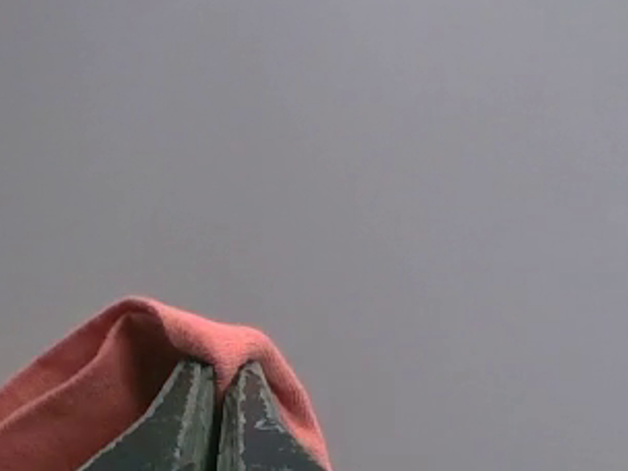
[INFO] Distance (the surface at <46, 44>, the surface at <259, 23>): 178 mm
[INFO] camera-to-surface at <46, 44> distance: 668 mm
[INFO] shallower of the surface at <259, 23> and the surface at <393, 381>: The surface at <259, 23>
